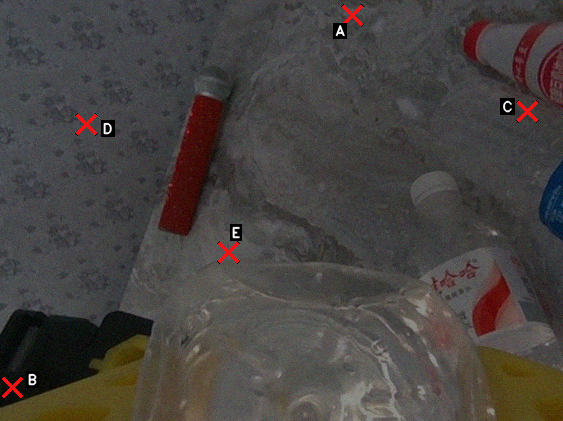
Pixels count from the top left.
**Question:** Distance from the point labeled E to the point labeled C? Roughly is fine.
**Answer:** Around 358 mm

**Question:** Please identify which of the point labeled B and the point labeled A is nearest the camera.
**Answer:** The point labeled B

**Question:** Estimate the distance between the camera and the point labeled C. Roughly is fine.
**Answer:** Around 324 mm

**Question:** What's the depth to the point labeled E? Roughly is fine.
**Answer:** Around 566 mm

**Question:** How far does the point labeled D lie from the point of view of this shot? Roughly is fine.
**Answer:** Around 728 mm

